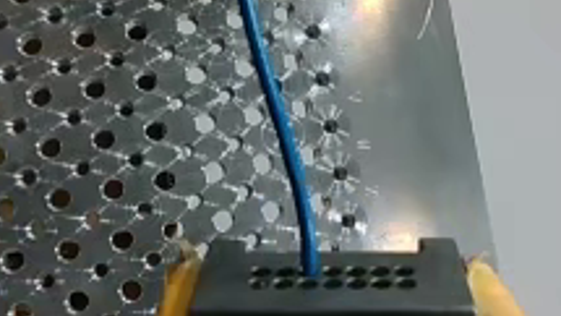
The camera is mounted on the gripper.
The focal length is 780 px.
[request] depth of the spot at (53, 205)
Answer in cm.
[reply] 30.5 cm
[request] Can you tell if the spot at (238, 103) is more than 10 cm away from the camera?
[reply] yes
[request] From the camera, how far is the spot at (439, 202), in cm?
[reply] 32.8 cm
